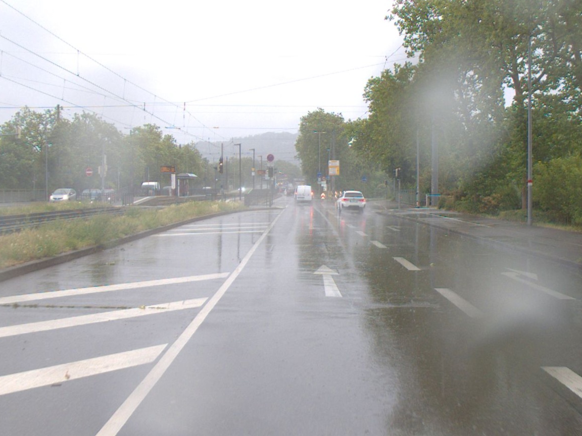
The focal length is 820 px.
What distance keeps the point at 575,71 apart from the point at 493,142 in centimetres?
2062

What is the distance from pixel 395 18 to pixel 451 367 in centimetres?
4280

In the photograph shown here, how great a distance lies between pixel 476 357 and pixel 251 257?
1077 centimetres

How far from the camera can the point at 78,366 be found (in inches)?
282

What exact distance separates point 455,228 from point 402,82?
16.0 metres

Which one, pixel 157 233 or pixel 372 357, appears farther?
pixel 157 233

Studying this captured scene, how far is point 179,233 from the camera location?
26.0m

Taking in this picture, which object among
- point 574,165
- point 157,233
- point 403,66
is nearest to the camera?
point 157,233

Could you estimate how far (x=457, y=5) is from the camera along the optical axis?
1083 inches

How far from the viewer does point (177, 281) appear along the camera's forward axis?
13.3m

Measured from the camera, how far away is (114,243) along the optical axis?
19434 mm

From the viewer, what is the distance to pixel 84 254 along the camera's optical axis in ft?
57.8

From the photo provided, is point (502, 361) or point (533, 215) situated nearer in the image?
point (502, 361)

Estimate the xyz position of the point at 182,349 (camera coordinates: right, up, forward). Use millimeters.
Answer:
(-1018, -1181, 7796)

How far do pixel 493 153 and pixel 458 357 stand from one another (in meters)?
40.8

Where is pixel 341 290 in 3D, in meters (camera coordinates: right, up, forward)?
(0.77, -1.05, 12.33)

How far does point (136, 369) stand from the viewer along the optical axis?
7.04 metres

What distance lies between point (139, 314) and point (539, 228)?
68.7 ft

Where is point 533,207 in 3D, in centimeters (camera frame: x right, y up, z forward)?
(1075, 44, 3576)

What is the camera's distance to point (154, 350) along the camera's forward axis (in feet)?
25.6

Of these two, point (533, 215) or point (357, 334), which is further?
point (533, 215)

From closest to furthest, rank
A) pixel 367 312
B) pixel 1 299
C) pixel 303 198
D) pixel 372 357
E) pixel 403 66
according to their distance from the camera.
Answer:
pixel 372 357
pixel 367 312
pixel 1 299
pixel 403 66
pixel 303 198

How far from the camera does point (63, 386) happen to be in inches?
253
